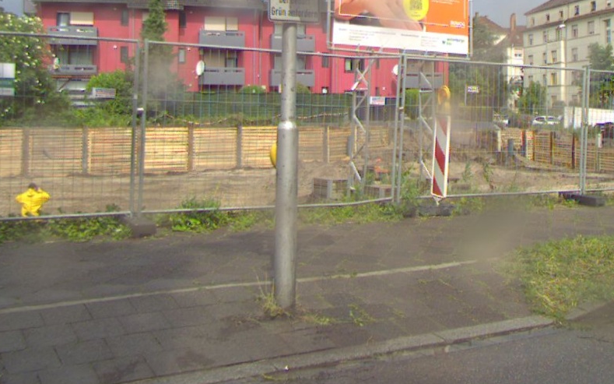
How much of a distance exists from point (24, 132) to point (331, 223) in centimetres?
3527

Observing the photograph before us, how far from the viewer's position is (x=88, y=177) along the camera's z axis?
3611cm

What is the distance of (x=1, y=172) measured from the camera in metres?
39.8

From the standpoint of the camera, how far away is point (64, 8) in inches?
2294

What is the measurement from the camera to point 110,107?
4767 cm

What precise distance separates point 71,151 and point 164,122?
5.32 meters

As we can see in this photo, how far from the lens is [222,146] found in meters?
45.9

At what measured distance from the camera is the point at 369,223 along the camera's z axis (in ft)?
29.5

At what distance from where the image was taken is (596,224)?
8978 mm

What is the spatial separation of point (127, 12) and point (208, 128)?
698 inches

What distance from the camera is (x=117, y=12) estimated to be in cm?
5874

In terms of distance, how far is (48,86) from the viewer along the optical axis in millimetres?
41800

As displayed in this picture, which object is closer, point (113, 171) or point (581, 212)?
point (581, 212)

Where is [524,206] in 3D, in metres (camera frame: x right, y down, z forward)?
(2.88, 0.17, 10.16)

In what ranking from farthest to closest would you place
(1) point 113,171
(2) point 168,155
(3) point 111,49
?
1. (3) point 111,49
2. (2) point 168,155
3. (1) point 113,171

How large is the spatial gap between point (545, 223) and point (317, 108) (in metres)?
42.2

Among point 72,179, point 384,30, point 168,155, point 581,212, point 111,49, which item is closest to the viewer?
point 581,212

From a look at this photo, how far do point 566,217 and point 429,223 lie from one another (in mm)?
1747

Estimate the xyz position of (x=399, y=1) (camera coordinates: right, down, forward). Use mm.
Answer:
(1580, -3109, 12768)

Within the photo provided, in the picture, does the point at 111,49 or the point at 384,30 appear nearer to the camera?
the point at 384,30

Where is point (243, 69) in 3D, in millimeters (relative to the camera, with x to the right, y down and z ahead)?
(-5082, -9415, 61121)

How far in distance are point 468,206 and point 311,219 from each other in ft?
7.72

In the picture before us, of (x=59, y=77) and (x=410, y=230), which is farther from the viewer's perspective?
(x=59, y=77)
